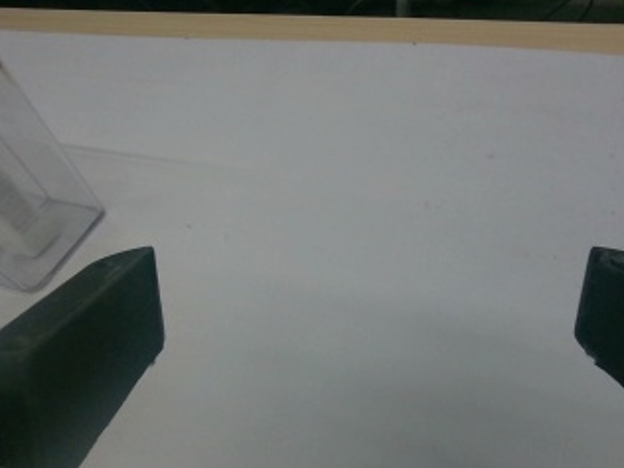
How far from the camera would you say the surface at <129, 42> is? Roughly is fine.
Looks like 397 mm.

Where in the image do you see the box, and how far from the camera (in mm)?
<16, 235>, 195 mm

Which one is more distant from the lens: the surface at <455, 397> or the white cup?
I don't see a white cup.

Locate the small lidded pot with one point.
I don't see a small lidded pot.

